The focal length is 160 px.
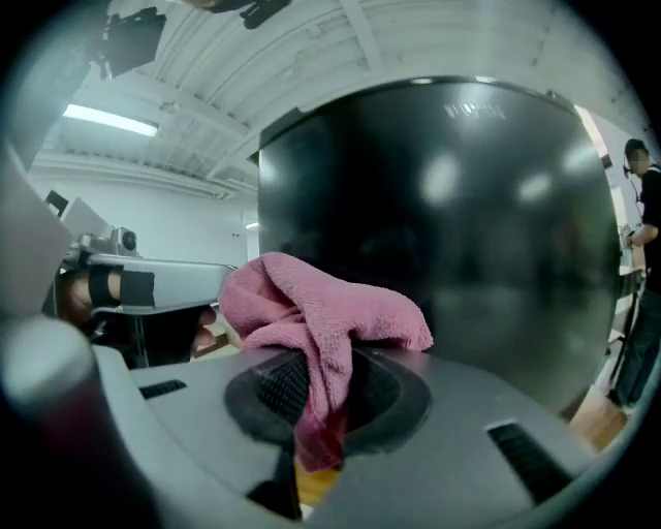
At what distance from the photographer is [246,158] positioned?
189.9 cm

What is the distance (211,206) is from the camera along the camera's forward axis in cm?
265.5

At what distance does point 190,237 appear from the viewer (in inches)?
90.30

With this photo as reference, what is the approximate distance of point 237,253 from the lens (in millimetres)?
3254

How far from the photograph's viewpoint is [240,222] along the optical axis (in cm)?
333.6

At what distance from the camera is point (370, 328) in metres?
0.084

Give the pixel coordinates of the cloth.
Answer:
(311, 304)

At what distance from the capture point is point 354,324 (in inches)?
3.29

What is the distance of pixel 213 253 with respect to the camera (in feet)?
8.928
